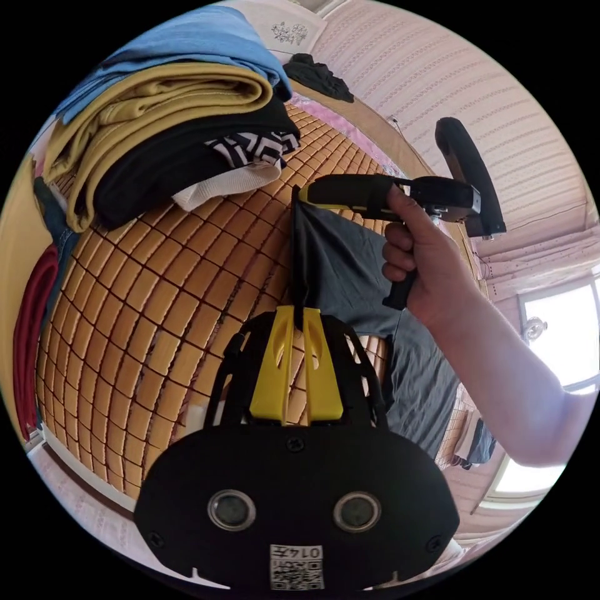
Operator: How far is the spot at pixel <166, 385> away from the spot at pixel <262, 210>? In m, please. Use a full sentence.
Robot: The spot at pixel <166, 385> and the spot at pixel <262, 210> are 0.25 meters apart.
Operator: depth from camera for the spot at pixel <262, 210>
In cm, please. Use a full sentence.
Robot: In camera coordinates, the spot at pixel <262, 210> has a depth of 23 centimeters.
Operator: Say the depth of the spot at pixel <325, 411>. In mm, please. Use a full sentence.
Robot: The estimated depth of the spot at pixel <325, 411> from the camera is 61 millimeters.
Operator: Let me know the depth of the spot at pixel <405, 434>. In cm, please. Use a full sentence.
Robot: The estimated depth of the spot at pixel <405, 434> from the camera is 31 centimeters.
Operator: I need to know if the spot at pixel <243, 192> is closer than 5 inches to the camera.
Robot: no
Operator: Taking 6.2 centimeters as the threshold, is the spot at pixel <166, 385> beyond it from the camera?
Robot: yes
